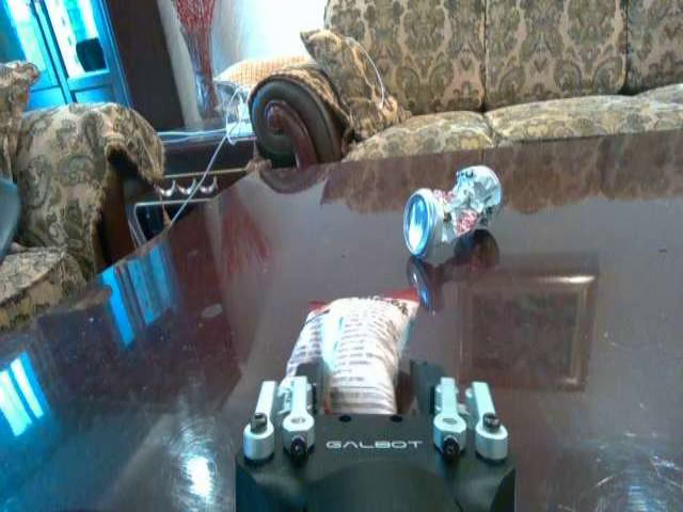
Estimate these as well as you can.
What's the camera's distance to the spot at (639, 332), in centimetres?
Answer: Approximately 22.6 centimetres.
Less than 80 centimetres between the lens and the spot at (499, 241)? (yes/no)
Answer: Yes.
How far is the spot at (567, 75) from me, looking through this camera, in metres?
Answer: Approximately 1.413 metres.
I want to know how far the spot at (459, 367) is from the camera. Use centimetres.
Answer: Approximately 22.7 centimetres.
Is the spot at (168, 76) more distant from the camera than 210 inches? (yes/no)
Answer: No.
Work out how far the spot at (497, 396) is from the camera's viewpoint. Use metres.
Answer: Approximately 0.204 metres.
